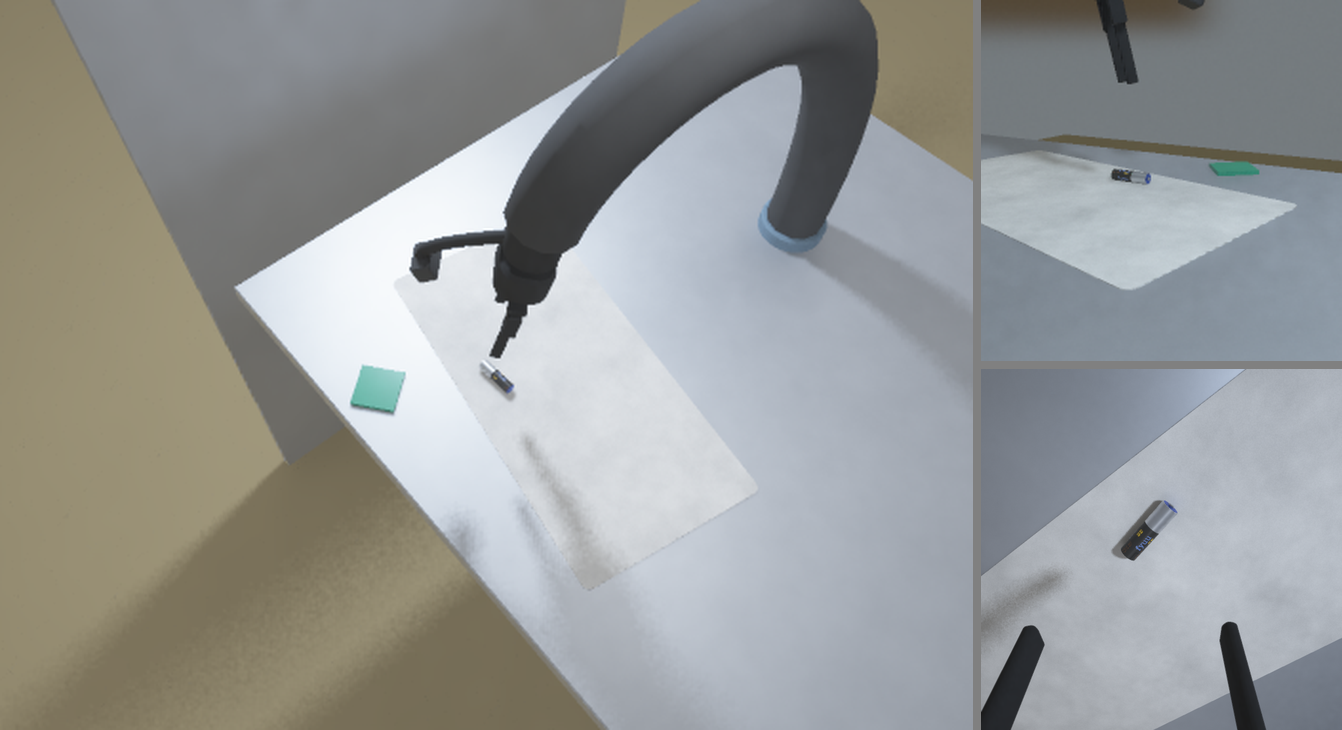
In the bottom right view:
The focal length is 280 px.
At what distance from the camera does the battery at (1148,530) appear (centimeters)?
20.0 cm
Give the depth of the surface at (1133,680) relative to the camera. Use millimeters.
279 mm
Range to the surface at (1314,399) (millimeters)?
180 mm
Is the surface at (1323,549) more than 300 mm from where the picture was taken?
No
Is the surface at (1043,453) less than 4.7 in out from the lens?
No
